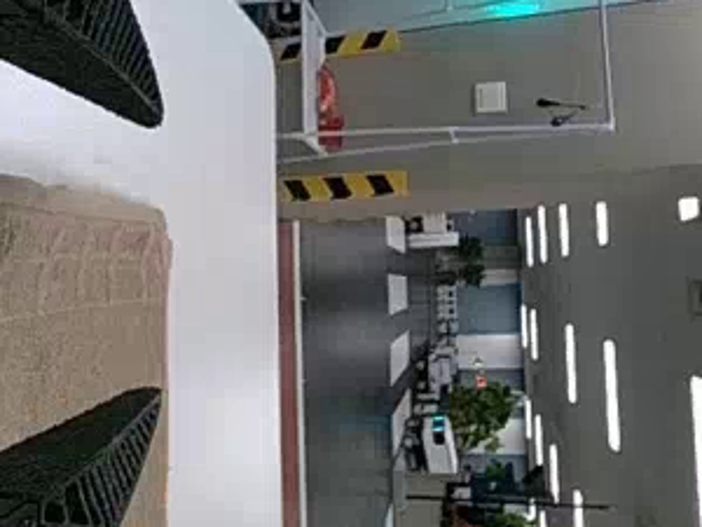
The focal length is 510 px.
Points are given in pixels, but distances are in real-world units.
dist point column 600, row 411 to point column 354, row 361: 3.99m
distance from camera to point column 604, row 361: 6.35m
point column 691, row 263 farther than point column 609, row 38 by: 1.75m
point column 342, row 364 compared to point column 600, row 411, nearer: Point column 342, row 364
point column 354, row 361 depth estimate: 4.71m
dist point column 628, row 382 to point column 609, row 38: 4.58m
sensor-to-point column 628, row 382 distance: 5.46m
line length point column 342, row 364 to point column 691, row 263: 2.84m
